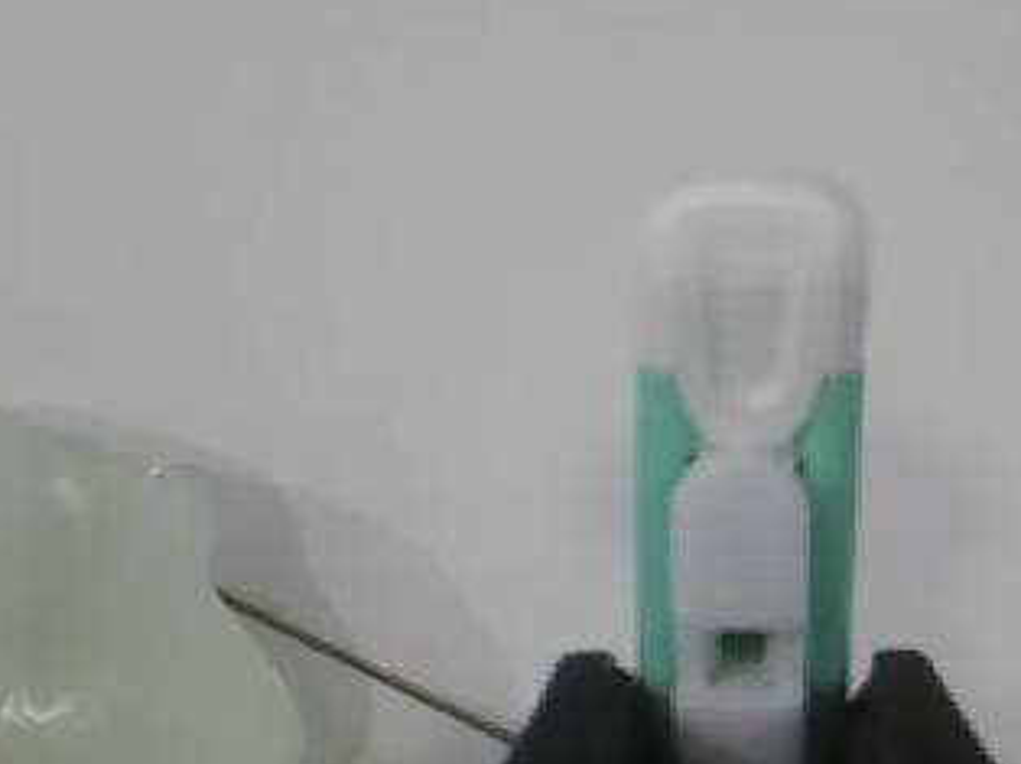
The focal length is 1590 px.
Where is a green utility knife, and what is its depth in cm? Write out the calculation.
Location: (752, 264)
Endpoints: (652, 691), (843, 697)
Apparent span = sqrt((843 - 652)^2 + (697 - 691)^2) = 191 px
Physical span ≈ 1.3 cm
Distance = focal length * physical span / apparent span = 1590 * 1.3 / 191 = 10.8 cm
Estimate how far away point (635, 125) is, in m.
0.51
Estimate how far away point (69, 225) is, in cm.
49.2
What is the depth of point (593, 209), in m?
0.48
